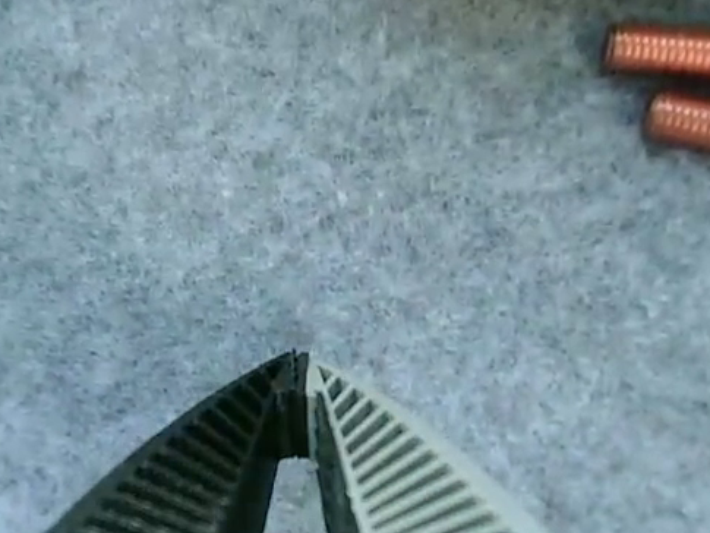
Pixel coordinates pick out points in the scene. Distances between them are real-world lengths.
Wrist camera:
Going straight from the spot at (x=150, y=284) to the spot at (x=51, y=18) covers 0.060 metres.
The scene depth at the spot at (x=43, y=325) is 0.138 metres.
The camera is separated from the spot at (x=542, y=415) by 0.129 metres.
The distance from the camera to the spot at (x=274, y=264) comes out to 0.133 metres.
The direct distance between the spot at (x=43, y=325) and the spot at (x=215, y=73) works out to 0.064 metres.
The spot at (x=542, y=415) lies at a distance from the spot at (x=274, y=264) of about 0.060 metres.
Measured from the camera, the spot at (x=51, y=18) is 0.137 metres away.
